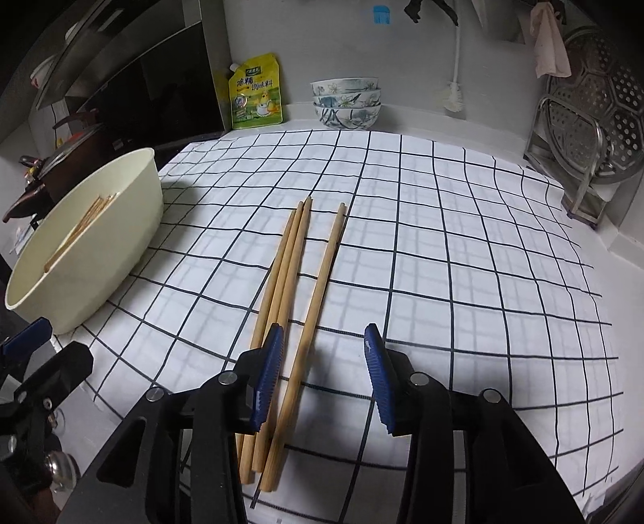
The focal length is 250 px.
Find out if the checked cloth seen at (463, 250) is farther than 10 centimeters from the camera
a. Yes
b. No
a.
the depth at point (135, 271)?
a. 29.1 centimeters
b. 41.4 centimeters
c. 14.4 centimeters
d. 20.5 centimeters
d.
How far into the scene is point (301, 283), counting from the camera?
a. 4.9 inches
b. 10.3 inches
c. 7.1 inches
c.
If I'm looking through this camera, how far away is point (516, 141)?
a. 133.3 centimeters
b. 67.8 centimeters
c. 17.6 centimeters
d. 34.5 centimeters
d.
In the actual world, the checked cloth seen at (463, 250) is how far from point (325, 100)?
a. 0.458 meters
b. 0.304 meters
b.
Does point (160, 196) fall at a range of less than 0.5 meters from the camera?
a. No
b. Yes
b.
